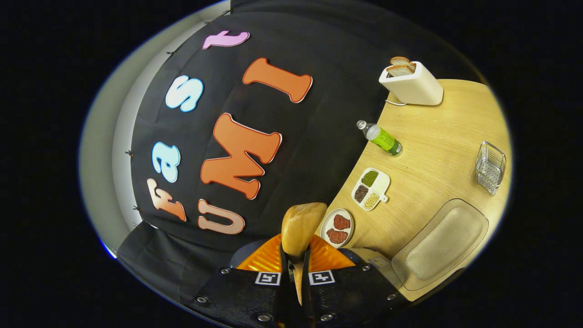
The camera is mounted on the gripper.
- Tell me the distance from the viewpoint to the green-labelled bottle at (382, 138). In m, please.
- Its depth is about 0.393 meters.
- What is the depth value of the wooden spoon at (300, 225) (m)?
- 0.097 meters or so.
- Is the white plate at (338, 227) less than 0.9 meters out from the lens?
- yes
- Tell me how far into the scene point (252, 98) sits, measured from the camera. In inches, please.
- The depth is 21.8 inches.
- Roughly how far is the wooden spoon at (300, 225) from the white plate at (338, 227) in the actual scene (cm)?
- approx 58.4 centimeters
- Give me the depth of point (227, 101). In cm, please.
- Somewhere near 55.0 centimeters.
